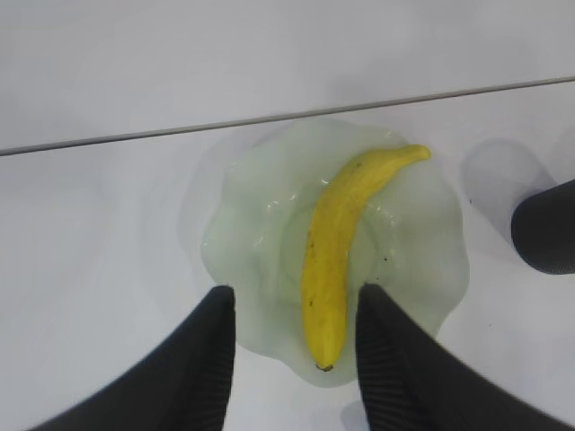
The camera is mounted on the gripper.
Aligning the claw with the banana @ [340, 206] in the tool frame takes 4.1 cm to the right and 6.7 cm down.
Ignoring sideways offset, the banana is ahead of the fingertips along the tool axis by 25.3 cm.
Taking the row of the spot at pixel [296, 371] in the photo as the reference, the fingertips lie above it.
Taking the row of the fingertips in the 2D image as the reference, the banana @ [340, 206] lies above it.
